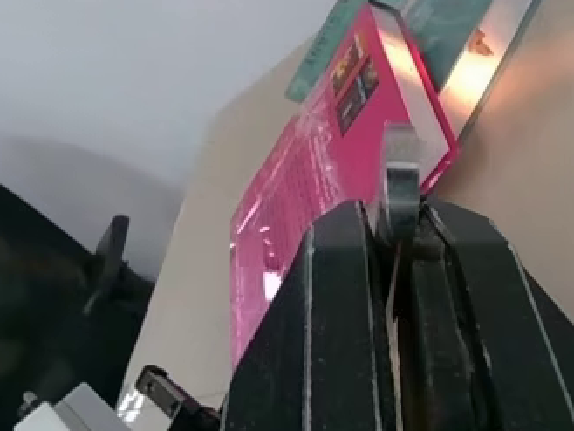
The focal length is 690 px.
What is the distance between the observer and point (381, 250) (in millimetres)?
82

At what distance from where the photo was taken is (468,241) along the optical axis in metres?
0.080

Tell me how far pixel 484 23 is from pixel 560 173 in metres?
0.119

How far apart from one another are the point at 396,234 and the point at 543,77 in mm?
337

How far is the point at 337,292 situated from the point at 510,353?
18 mm

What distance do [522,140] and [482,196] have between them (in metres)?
0.038

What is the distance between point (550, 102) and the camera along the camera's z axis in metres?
0.365

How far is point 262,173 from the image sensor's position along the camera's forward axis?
0.550 meters

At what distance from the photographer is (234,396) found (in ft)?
0.214

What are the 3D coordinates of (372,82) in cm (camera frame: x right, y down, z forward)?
(5.2, -8.1, 41.3)

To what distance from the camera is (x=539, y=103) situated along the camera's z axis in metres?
0.372

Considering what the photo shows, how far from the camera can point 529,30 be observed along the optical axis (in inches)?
16.01

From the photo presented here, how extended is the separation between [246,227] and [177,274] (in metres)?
0.226

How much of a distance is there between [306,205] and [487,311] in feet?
1.271

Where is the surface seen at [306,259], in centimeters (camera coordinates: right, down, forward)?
(0.2, 0.5, 7.8)

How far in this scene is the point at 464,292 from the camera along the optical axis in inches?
2.82

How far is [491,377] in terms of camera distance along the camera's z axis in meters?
0.062

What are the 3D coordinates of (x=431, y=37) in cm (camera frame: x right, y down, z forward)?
(9.6, -11.8, 44.5)
